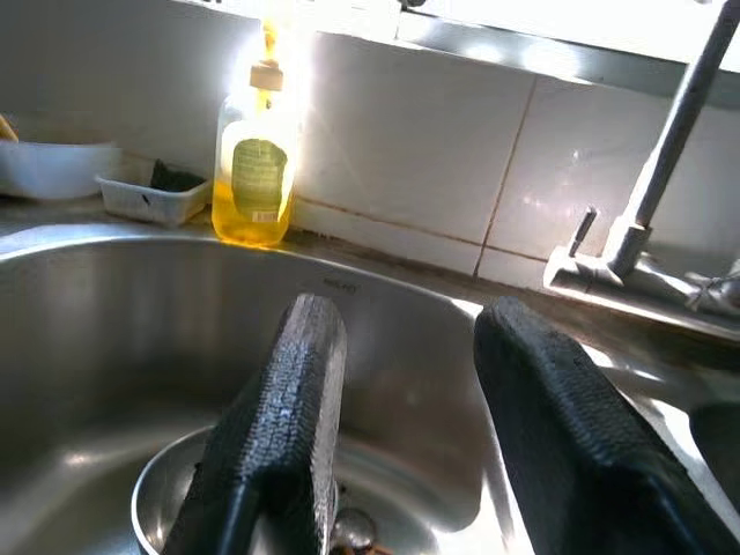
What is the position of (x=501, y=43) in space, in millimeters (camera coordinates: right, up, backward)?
(123, 214, -437)

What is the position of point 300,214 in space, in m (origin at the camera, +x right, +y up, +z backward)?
(-0.070, 0.058, -0.476)

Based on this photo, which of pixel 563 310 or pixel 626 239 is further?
pixel 563 310

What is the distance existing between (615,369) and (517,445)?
0.315 metres

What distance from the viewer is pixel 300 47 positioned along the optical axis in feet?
1.382

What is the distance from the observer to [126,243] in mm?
387

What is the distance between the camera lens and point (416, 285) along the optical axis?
42.2 centimetres

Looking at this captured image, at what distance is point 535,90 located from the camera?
0.395 m

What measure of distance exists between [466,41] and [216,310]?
34.3 cm

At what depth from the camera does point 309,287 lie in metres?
0.431

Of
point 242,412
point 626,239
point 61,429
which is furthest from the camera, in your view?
point 61,429

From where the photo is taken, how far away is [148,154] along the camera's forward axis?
1.608 ft

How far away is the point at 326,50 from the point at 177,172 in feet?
0.622

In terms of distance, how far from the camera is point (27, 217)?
0.386 m

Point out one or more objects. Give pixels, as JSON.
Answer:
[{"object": "small bowl", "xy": [174, 496]}]

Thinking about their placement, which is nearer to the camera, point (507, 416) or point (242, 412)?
point (242, 412)

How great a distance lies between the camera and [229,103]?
1.306ft

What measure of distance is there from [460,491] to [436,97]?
34.8cm
